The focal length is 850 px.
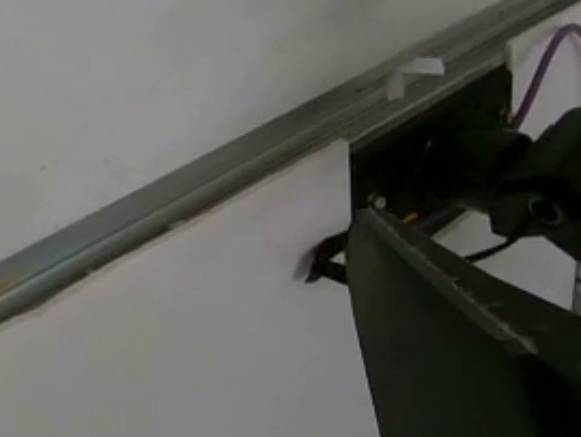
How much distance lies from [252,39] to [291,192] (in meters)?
0.10

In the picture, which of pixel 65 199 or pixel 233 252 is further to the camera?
pixel 233 252

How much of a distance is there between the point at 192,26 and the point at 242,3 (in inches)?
1.43

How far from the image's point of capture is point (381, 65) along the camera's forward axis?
57.8 cm

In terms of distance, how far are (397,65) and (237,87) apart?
6.01 inches

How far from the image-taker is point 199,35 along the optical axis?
44.2 centimetres

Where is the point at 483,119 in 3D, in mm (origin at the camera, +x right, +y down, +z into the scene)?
(132, -70, 616)

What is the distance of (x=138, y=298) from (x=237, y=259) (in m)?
0.07

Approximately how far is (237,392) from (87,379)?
13.0cm

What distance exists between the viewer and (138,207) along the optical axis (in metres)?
0.45

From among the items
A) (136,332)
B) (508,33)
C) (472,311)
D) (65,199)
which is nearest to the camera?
(472,311)

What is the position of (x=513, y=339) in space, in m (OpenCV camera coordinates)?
(0.022, 0.012, 0.093)

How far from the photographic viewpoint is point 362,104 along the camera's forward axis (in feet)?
1.89

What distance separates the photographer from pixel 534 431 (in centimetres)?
8.5

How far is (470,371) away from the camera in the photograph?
0.10 meters

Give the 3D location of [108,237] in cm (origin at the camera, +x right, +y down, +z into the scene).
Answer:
(-9.7, 1.1, 44.4)

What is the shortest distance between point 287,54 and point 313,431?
0.947 feet

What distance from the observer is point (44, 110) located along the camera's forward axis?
38.6cm

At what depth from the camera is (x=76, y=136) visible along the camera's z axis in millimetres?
405

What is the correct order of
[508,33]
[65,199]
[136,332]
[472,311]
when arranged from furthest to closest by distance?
[508,33] > [136,332] > [65,199] > [472,311]

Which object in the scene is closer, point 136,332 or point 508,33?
point 136,332

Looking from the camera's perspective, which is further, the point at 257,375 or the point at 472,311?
the point at 257,375

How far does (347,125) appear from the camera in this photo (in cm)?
56.1
